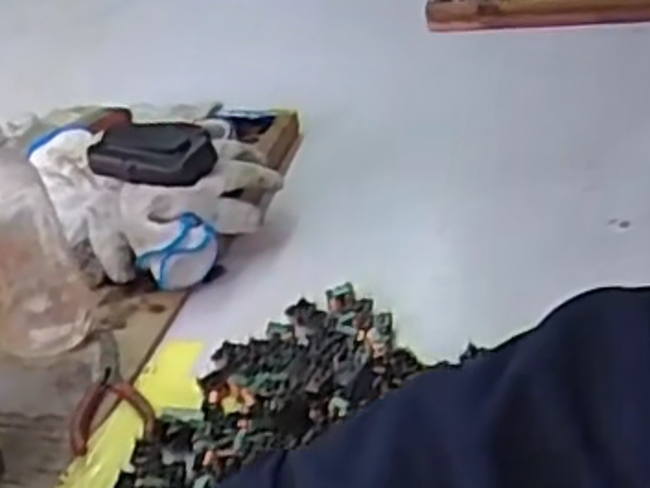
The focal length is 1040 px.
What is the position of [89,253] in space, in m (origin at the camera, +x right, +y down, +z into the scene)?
(-0.181, 0.007, 0.800)

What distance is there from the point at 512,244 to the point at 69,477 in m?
0.344

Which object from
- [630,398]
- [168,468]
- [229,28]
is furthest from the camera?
[229,28]

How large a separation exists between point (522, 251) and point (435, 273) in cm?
6.8

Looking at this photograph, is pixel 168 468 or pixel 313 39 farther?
pixel 313 39

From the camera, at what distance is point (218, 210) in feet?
2.552

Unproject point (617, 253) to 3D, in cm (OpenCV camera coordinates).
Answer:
(20.6, 0.6, 73.0)

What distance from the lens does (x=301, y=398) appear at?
24.93 inches

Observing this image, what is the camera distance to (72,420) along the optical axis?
2.213 ft

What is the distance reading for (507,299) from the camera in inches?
27.47

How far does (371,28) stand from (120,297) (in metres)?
0.785

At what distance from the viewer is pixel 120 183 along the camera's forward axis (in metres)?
0.800

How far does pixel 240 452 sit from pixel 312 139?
419 mm

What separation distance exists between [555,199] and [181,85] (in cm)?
80.7

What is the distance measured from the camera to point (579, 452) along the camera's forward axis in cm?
28.8

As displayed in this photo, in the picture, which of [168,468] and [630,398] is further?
[168,468]

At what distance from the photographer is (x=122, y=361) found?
2.379ft

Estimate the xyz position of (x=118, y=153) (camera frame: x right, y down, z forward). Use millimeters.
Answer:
(-160, -70, 806)

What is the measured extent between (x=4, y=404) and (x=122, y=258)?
0.471 ft

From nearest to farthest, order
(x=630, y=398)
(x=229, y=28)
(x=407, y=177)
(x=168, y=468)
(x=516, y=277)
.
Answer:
(x=630, y=398)
(x=168, y=468)
(x=516, y=277)
(x=407, y=177)
(x=229, y=28)

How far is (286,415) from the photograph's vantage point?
626mm

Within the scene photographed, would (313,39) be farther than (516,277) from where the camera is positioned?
Yes

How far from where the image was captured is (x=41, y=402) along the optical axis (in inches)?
27.46
